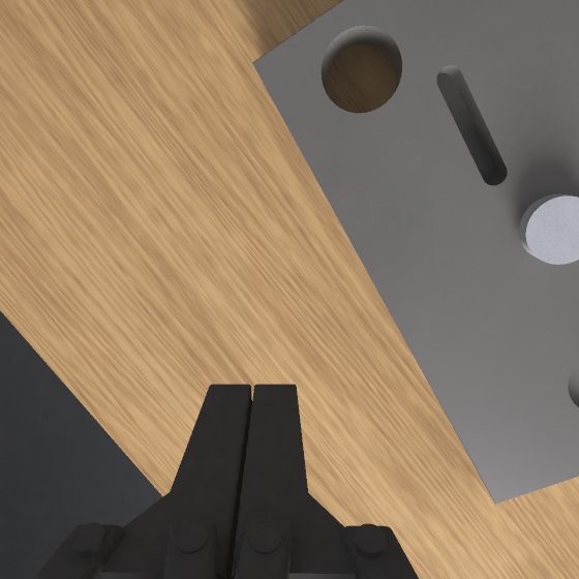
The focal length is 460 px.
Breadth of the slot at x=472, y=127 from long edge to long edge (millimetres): 9
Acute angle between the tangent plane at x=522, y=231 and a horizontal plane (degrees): 85
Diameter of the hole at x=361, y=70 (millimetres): 29
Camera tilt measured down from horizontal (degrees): 72
